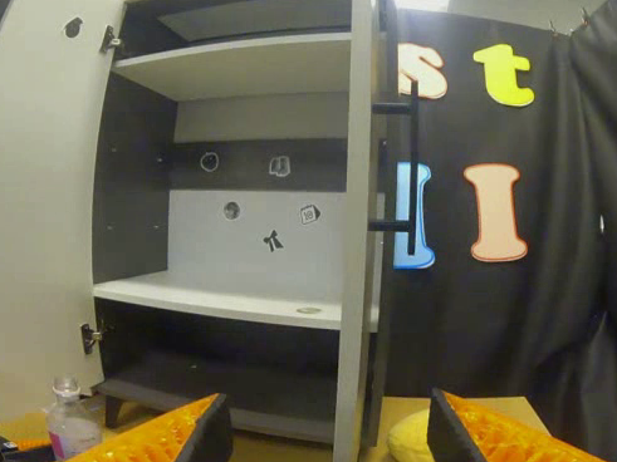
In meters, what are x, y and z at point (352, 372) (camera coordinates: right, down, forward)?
(0.032, 0.120, 0.282)

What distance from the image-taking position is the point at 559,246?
994 millimetres

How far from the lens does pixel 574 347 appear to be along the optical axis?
0.954 metres

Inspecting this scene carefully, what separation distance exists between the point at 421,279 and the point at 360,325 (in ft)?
2.687

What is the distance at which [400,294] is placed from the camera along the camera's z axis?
1052 mm

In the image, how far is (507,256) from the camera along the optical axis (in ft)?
3.352

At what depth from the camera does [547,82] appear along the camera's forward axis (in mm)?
1072

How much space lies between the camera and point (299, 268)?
34.16 inches

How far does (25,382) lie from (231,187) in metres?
0.626

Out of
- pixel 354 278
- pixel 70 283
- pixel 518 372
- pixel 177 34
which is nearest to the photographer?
pixel 354 278

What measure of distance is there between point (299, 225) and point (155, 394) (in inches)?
19.91

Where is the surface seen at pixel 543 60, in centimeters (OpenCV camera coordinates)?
(78.9, -66.0, 108.4)

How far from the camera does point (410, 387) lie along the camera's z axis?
3.461 ft

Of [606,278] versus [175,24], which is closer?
[175,24]

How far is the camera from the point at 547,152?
104.0cm

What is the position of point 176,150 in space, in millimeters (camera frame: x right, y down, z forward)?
(-318, -220, 913)

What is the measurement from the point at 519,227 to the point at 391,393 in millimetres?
654

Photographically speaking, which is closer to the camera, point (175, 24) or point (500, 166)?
point (175, 24)

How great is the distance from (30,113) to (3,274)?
0.967 feet

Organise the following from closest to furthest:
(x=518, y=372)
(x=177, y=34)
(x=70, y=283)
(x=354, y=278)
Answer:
(x=354, y=278) → (x=70, y=283) → (x=177, y=34) → (x=518, y=372)

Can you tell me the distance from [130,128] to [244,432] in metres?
0.755

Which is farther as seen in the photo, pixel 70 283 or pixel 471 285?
pixel 471 285

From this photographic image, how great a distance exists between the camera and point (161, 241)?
0.910 m
